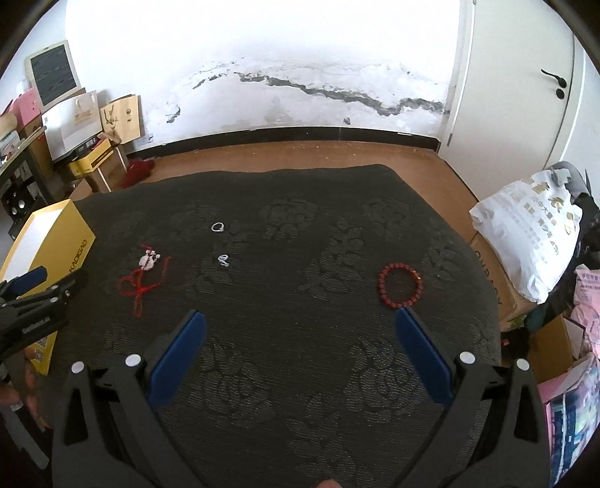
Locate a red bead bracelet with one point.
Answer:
(401,285)

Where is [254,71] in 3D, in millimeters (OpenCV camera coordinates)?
(-289, -1064, 1085)

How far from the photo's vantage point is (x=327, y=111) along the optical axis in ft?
4.329

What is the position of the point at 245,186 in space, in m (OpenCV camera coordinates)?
(-0.104, -0.111, 0.406)

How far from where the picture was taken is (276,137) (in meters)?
1.445

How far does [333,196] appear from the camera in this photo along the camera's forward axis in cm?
38.5

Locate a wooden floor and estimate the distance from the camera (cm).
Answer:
[300, 154], 135.5 cm

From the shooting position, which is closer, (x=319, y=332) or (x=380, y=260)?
(x=319, y=332)

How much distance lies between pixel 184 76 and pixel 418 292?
164.0 centimetres

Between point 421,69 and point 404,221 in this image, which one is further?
point 421,69

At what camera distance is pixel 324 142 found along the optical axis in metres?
1.464

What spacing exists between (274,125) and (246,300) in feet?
4.674

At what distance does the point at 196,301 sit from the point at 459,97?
176.2cm

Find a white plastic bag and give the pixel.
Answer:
(525,229)

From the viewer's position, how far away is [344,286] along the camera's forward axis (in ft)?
0.895

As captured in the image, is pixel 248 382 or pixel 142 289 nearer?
pixel 248 382

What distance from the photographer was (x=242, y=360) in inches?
8.43

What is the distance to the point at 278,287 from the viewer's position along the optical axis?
0.272 metres

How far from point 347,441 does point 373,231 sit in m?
0.280

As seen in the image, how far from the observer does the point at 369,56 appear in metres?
1.009
